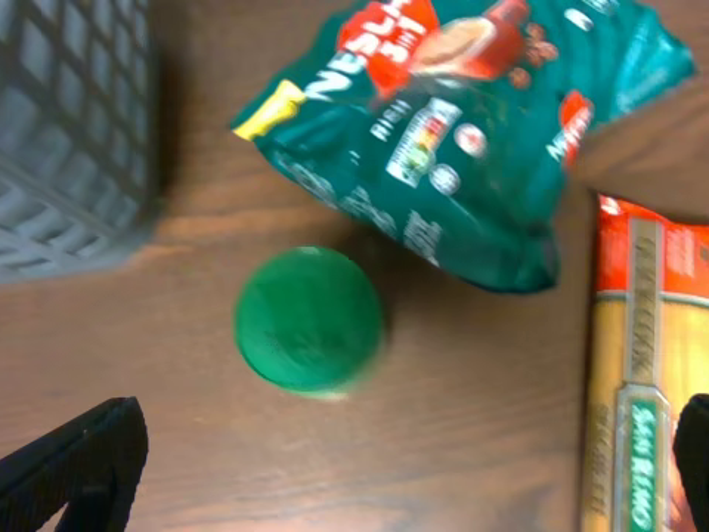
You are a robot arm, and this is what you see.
<question>Quick check: width of the green lid at [309, 319]? I need it in mm. Number only.</question>
<answer>65</answer>
<question>Need depth of the green lid at [309, 319] from the camera. I need it in mm. Number only.</question>
<answer>213</answer>
